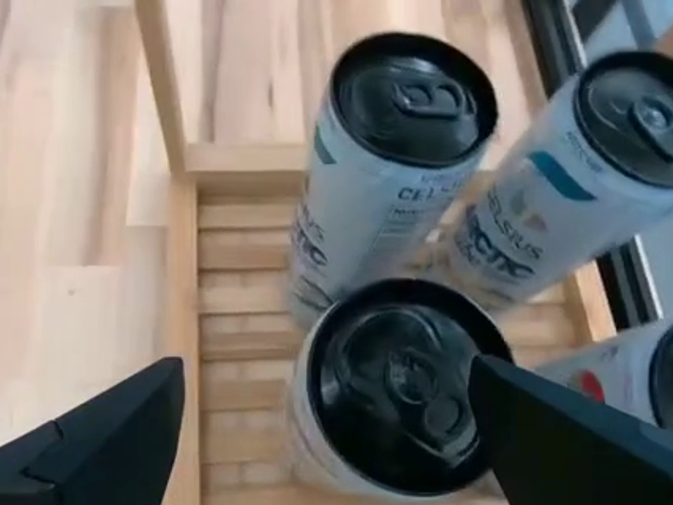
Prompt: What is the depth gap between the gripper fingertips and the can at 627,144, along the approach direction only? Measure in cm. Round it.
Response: In the pointing direction, the distance still to close between the jaws and the can at 627,144 is 8 centimetres.

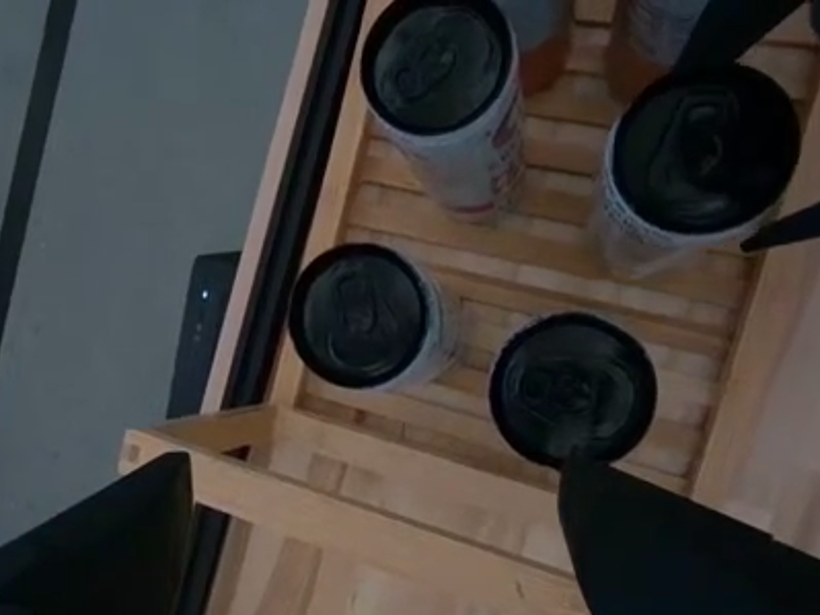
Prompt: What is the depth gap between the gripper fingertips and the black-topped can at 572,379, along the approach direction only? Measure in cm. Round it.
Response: In the pointing direction, the distance still to close between the jaws and the black-topped can at 572,379 is 12 centimetres.

